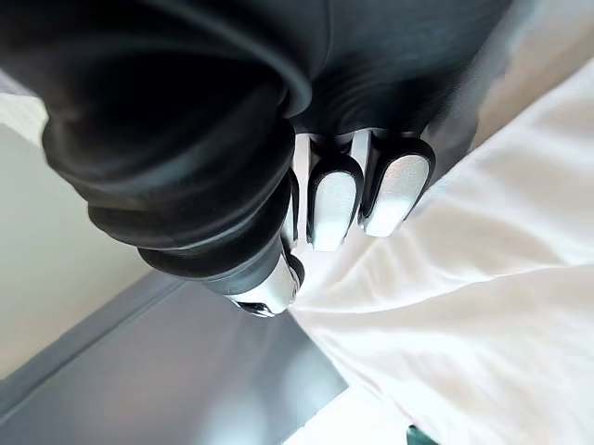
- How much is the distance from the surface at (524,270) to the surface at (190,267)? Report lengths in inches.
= 5.9
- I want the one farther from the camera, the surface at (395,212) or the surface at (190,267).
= surface at (395,212)
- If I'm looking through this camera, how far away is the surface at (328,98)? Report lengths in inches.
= 3.2
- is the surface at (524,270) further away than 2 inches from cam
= Yes.
